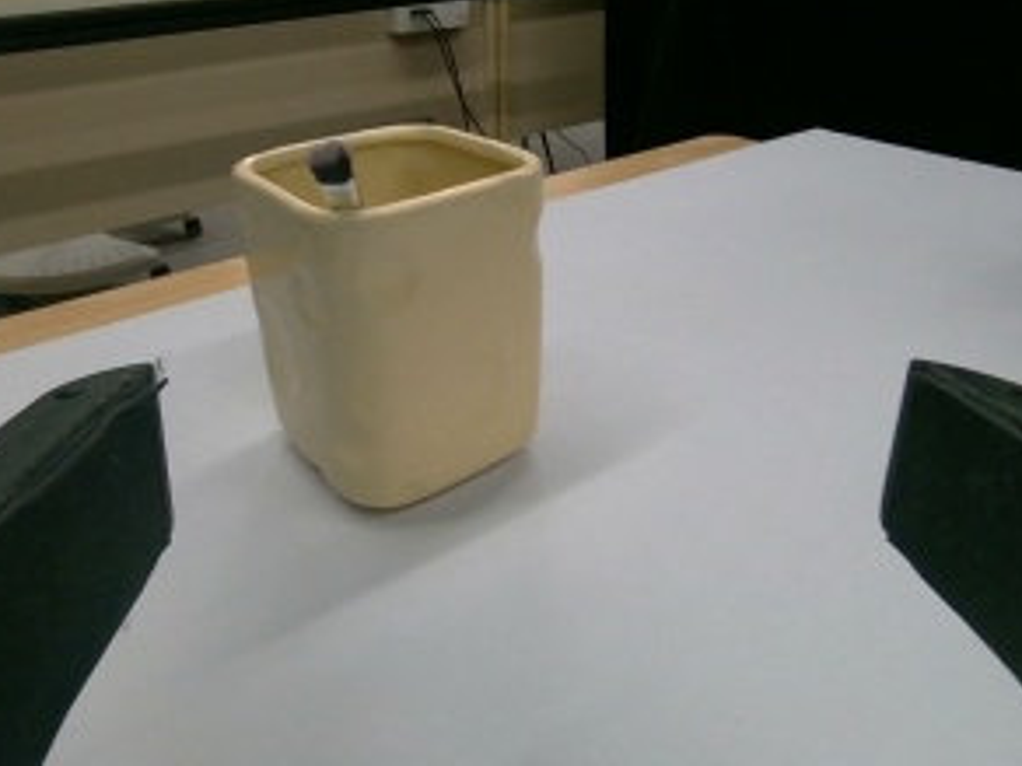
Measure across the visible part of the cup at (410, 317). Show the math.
True span ≈ 13.2 cm
Edges: (379, 127), (439, 489)
Apparent span = √((439 - 379)² + (489 - 127)²) = 367 px
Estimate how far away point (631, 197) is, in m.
0.529
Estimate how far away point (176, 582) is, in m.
0.235
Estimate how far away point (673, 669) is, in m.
0.200
